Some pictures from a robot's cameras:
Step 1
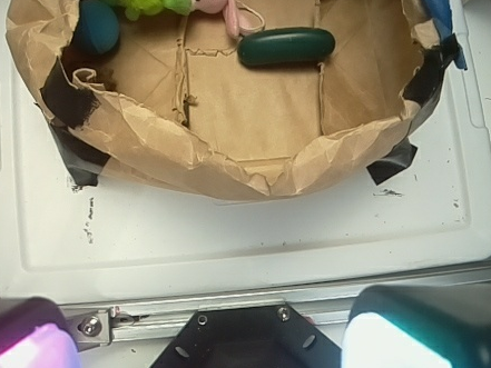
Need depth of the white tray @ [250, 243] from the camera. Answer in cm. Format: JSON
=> {"result_cm": 27.8}
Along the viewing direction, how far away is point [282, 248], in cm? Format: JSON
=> {"result_cm": 27.9}
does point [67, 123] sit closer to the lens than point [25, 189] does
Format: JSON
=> {"result": true}
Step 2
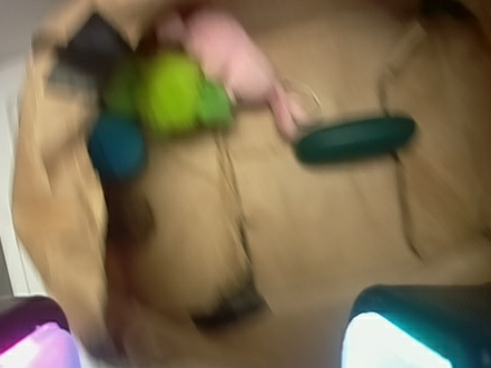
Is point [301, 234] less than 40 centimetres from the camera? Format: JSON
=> {"result": true}
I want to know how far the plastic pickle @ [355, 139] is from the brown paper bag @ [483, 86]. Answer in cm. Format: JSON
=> {"result_cm": 9.5}
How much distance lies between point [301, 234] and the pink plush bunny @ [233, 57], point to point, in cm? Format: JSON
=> {"result_cm": 11.5}
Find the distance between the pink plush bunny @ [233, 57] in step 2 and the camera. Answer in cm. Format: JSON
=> {"result_cm": 20.3}
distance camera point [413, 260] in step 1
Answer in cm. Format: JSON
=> {"result_cm": 28.6}
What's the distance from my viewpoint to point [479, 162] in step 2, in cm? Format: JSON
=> {"result_cm": 24.5}
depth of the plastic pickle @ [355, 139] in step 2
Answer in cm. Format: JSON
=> {"result_cm": 21.9}
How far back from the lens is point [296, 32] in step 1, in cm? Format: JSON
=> {"result_cm": 27.3}
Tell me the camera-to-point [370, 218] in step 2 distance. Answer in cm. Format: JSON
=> {"result_cm": 24.0}
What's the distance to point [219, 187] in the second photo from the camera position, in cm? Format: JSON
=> {"result_cm": 23.5}
